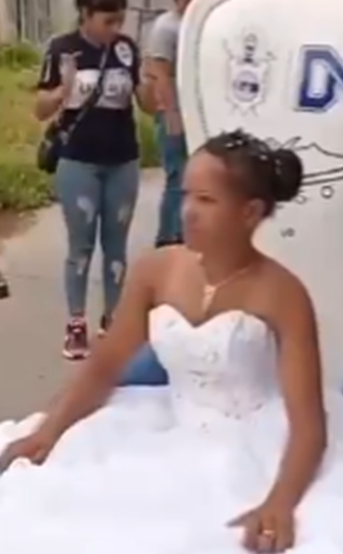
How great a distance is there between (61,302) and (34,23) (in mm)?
5748

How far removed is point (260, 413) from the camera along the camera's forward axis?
256 centimetres

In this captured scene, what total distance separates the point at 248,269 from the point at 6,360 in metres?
2.75

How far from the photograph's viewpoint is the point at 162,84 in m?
5.40

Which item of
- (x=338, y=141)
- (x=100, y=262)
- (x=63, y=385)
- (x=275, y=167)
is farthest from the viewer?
(x=100, y=262)

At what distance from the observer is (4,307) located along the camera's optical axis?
595 cm

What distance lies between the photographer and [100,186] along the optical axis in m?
5.15

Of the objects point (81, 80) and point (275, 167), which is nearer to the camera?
point (275, 167)

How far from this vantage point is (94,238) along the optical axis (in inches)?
205

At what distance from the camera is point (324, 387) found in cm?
277

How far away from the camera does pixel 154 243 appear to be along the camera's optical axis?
6.78m

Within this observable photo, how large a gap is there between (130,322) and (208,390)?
0.21m

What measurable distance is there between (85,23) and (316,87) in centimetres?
192

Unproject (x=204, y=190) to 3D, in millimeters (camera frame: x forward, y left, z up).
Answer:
(2473, -57, 148)

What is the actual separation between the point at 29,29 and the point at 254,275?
911cm

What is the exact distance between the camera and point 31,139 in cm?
977

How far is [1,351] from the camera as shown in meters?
5.30

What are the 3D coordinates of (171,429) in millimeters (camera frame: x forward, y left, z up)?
(2626, 0, -279)

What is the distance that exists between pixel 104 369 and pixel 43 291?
3.61 meters

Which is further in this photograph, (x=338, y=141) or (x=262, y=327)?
(x=338, y=141)

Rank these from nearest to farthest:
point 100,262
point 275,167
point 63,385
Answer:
point 275,167, point 63,385, point 100,262

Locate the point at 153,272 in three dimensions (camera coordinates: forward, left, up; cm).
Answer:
(264, 3, 1)

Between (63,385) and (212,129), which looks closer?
(212,129)
